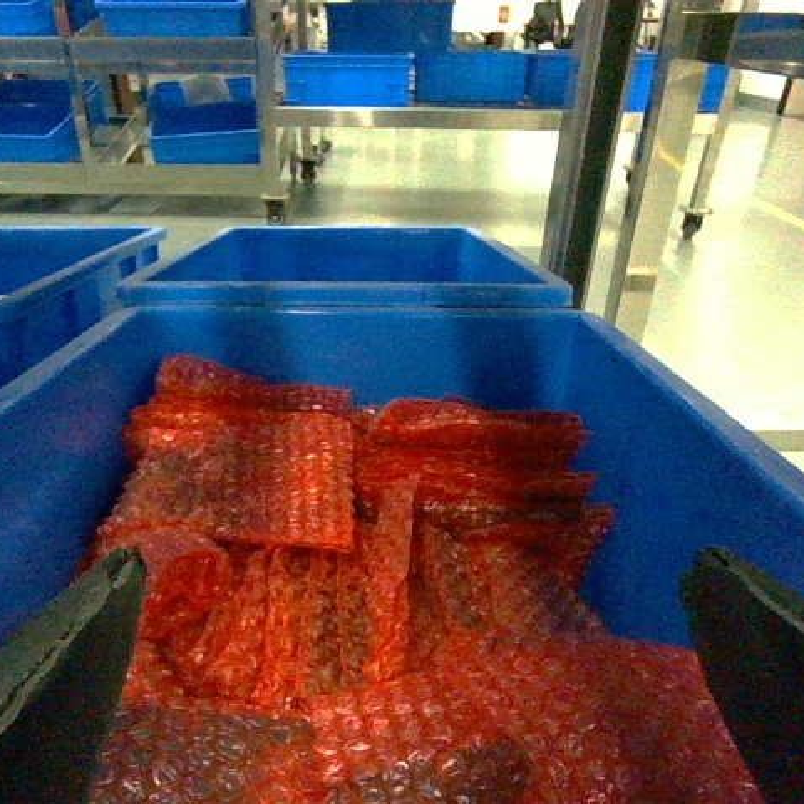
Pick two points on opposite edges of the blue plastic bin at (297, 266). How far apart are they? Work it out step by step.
Actual size ≈ 34.3 cm
Opposite edges: (156, 266), (533, 266)
Size in pixels = 533 - 156 = 377 px
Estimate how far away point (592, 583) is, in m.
0.408
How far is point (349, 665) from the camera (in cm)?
27.9
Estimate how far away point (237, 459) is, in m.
0.406
